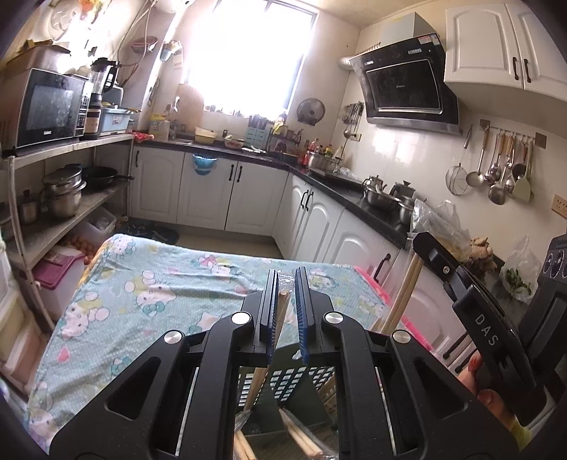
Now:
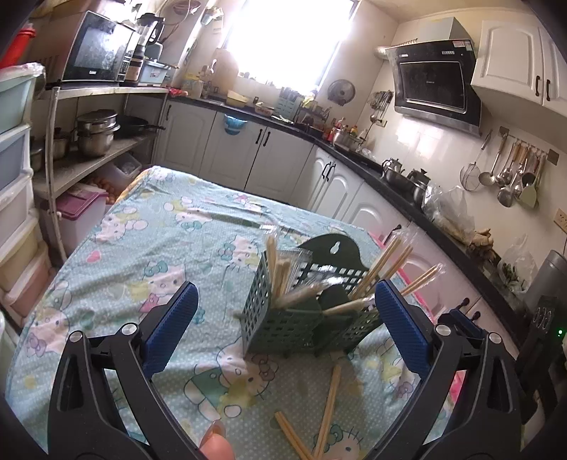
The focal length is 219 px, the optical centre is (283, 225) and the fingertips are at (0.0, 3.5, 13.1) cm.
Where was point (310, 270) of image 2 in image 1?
[273, 377]
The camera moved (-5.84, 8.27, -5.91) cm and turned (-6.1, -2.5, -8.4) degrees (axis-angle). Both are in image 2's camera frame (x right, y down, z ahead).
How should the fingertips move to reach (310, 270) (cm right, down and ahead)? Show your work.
In image 1: (273, 377)
Lens distortion: too large to triangulate
Estimated depth ~ 27.5 cm
Right of the camera = (x - centre x) * depth / focal length = (310 - 283) * 27.5 / 219 = 3.4 cm
Down from the camera = (y - centre y) * depth / focal length = (270 - 225) * 27.5 / 219 = 5.7 cm
Offset = (right, down, depth) - fingertips = (3.4, 5.7, 27.5) - (0.0, 3.5, 13.1) = (3.4, 2.2, 14.4) cm
Between the fingers? no
